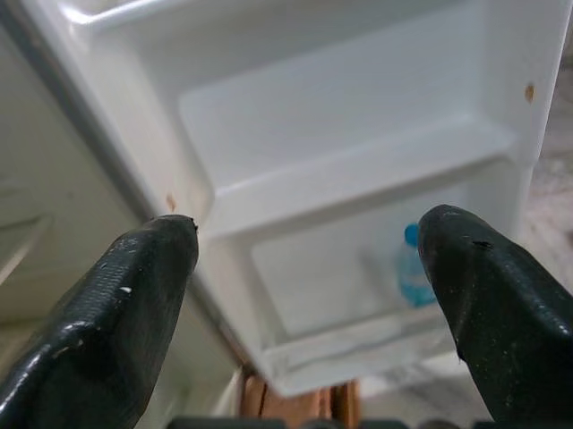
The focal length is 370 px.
Compare the depth of the point at [404, 393] and the point at [209, 162]; which is closer to the camera? The point at [209, 162]
i need the depth for the point at [70, 59] 30.7 cm
Depth check: is the point at [469, 306] in front of the point at [303, 155] from the camera's point of view? Write 1 for yes and 0 for no. 1
What's the camera's distance to the point at [201, 180]? 43.7 cm
From this vantage point, how far off is the point at [44, 121]? 34.3 cm
How far apart, point to point, are the point at [303, 155] and the point at [404, 393]? 67.9 cm
How long would a straight line from the point at [209, 162] to the point at [44, 121] be? 16.5 cm
